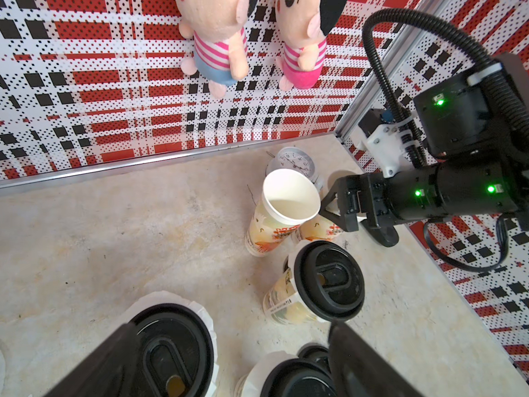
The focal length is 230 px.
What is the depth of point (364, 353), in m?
0.07
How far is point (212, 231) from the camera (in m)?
0.47
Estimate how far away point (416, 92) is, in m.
0.58
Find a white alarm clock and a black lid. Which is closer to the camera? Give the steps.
White alarm clock: at (291, 158), depth ≈ 57.0 cm
Black lid: at (328, 272), depth ≈ 27.4 cm
Comparison: 27.4 < 57.0
Answer: black lid
